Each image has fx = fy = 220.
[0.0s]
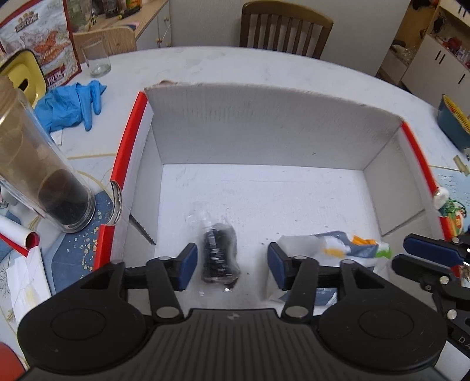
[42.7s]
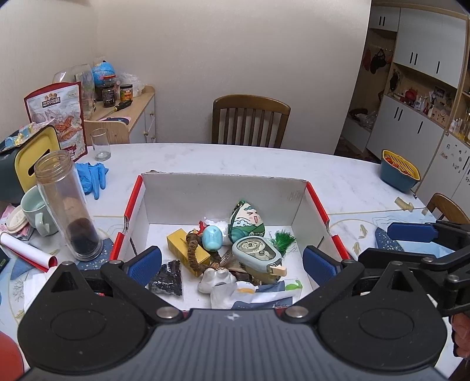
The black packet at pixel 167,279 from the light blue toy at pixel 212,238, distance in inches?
3.4 in.
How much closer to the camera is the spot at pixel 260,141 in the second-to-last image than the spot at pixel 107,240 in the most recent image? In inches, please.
4.3 in.
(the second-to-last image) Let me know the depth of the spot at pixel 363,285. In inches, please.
2.9 in.
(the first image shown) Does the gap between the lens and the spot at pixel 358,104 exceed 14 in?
No.
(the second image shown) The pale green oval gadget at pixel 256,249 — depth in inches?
11.1 in.
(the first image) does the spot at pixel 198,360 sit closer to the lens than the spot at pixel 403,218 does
Yes.
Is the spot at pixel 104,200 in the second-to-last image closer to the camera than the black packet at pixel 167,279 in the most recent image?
Yes.
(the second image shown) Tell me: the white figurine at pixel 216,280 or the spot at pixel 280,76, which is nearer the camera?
The white figurine at pixel 216,280.
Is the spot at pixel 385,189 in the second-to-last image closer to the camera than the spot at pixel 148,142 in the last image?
Yes.
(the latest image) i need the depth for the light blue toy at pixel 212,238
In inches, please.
12.4 in.
